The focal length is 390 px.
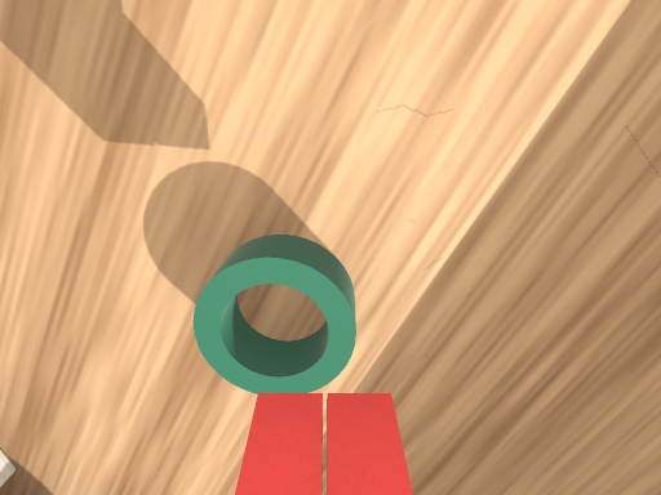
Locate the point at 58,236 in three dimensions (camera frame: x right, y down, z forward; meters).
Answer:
(-0.089, -0.004, 0.126)

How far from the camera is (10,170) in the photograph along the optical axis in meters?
0.12

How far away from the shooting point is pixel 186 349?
0.14m

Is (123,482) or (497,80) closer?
(497,80)

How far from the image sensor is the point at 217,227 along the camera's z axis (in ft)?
0.40

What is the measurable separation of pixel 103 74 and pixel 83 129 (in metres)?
0.02

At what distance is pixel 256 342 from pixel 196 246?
0.123 feet

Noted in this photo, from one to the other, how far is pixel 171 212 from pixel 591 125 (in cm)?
12.5

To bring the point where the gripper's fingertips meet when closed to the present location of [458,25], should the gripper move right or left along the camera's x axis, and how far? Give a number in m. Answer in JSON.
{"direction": "right", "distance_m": 0.034}

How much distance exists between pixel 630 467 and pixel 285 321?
0.482 feet

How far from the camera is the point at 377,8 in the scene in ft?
0.33

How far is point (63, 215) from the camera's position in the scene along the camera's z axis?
0.406 ft

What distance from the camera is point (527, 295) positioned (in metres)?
0.13

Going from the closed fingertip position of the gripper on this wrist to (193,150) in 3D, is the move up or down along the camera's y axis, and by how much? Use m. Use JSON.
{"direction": "up", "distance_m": 0.065}

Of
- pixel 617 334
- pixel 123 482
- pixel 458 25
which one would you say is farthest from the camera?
pixel 123 482

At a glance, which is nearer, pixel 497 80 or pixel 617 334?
pixel 497 80

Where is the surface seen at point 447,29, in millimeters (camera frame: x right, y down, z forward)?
(30, -57, 100)

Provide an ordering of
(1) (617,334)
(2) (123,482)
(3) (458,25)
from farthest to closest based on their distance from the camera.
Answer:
1. (2) (123,482)
2. (1) (617,334)
3. (3) (458,25)

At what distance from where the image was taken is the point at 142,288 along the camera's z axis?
0.13 metres

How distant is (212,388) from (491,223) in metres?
0.12

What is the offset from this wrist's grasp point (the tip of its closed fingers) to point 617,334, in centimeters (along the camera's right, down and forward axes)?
(9.8, -0.7, 4.3)

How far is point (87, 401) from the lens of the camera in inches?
5.96

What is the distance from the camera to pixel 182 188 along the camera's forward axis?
0.389 ft

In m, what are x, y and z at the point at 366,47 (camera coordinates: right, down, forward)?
(0.009, -0.053, 0.103)

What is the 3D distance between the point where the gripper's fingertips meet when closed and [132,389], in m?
0.10

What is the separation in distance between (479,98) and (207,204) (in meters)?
0.09

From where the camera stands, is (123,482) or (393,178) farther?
(123,482)
